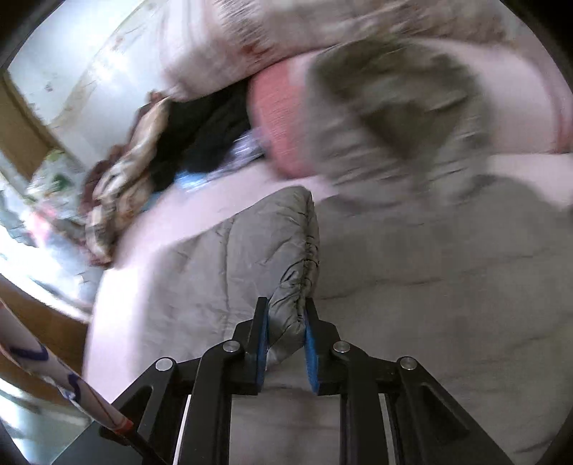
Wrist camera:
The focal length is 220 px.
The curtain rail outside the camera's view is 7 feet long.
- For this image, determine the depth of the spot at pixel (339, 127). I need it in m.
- About 0.218 m
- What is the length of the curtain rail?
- The curtain rail is 7 feet long.
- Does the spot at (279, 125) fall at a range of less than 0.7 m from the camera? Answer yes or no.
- Yes
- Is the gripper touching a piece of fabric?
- Yes, it is.
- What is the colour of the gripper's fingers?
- Black
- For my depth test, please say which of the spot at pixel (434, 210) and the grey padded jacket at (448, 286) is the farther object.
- The spot at pixel (434, 210)
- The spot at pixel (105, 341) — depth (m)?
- About 0.361 m
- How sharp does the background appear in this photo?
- Blurred and out of focus
